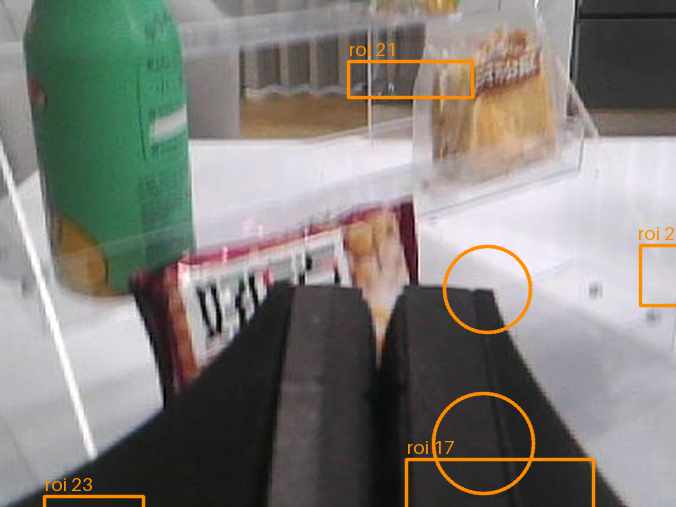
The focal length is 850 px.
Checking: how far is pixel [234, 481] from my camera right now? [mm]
~77 millimetres
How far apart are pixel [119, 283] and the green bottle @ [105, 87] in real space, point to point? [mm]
~87 millimetres
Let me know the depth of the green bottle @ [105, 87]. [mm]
~355 millimetres
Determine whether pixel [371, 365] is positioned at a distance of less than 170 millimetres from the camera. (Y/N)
Y
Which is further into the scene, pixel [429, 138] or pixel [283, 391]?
pixel [429, 138]
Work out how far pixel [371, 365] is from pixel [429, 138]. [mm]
~423 millimetres
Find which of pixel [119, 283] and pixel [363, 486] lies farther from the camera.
pixel [119, 283]
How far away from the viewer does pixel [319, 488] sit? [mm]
~78 millimetres
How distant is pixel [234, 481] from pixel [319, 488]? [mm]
~7 millimetres
